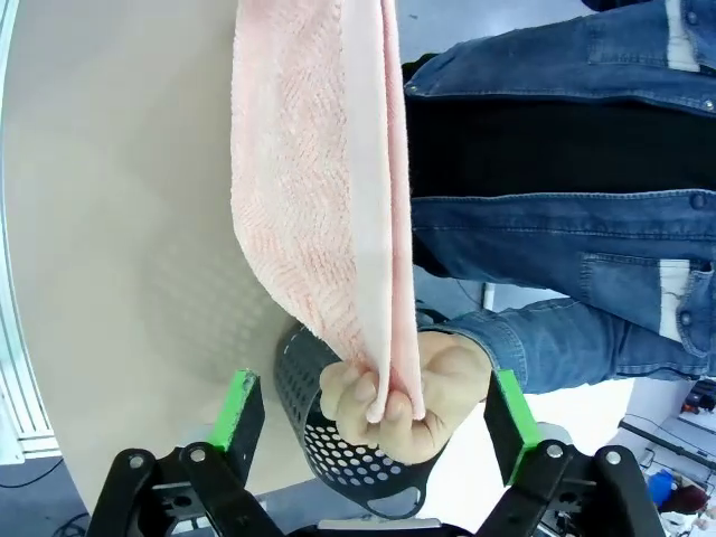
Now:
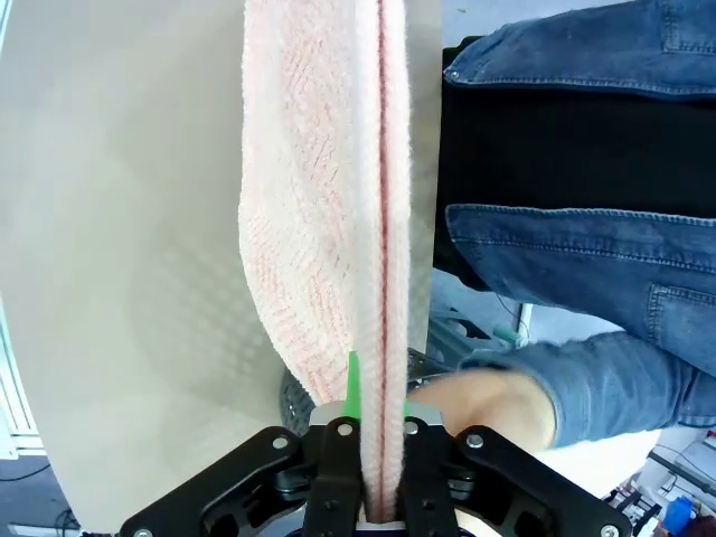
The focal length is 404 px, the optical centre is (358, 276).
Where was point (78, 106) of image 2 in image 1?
[88, 120]
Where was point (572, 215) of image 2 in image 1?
[512, 200]
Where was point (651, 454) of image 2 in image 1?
[623, 424]
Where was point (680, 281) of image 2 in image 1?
[606, 247]
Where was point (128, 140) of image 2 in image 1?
[134, 150]
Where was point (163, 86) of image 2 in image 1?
[165, 102]
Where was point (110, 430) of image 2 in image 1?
[120, 415]
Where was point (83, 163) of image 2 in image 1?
[94, 171]
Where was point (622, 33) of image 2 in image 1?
[554, 49]
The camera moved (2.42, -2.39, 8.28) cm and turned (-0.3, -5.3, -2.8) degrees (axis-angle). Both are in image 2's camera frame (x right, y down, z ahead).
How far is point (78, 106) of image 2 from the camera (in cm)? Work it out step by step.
Match in image 1: (88, 120)
Lens distortion: too large to triangulate
Depth ≈ 35.4 cm
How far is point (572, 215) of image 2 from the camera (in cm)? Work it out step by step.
Match in image 1: (512, 200)
Lens distortion: too large to triangulate
Depth ≈ 35.6 cm
